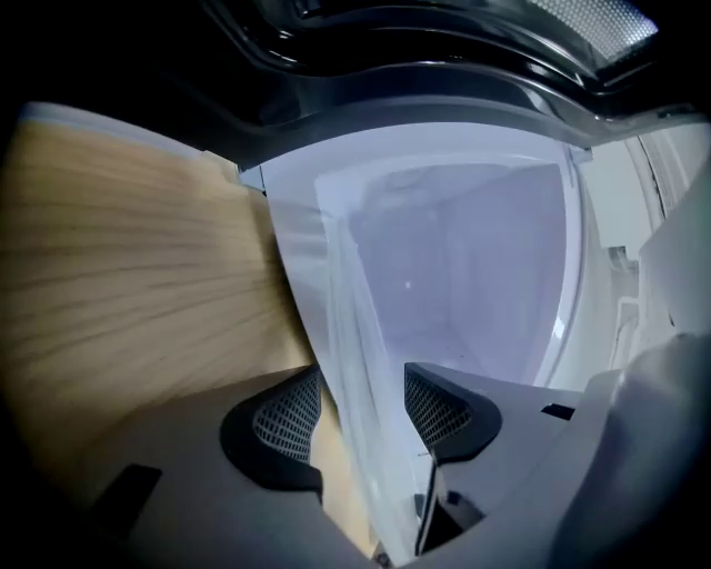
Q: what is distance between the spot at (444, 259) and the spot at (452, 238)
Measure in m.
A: Around 0.052 m, point to point.
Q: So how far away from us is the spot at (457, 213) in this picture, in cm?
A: It's 26.1 cm away.
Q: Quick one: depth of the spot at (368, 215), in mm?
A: Approximately 306 mm.
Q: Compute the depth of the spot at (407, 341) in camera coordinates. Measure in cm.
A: 37.6 cm.
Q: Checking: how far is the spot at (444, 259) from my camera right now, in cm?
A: The depth is 33.2 cm.
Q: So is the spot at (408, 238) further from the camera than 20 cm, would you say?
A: yes
